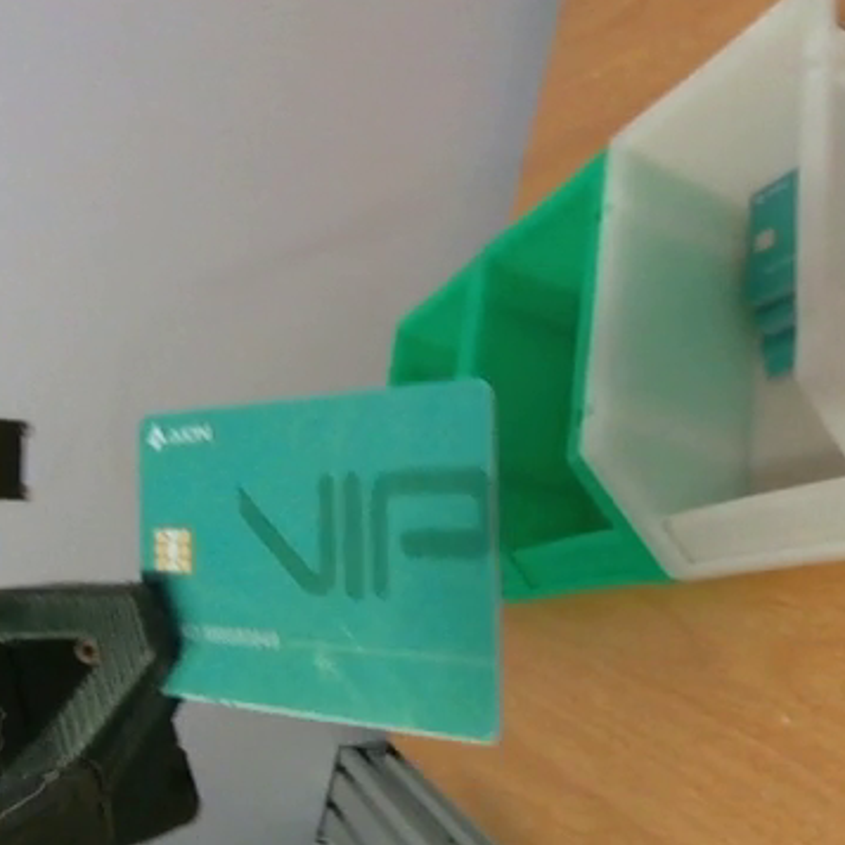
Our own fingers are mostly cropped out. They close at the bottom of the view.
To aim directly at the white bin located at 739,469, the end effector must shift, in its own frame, down.
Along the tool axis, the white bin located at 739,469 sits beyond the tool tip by 279 mm.
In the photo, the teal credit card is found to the left of the gripper.
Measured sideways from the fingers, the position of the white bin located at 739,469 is 83 mm right.
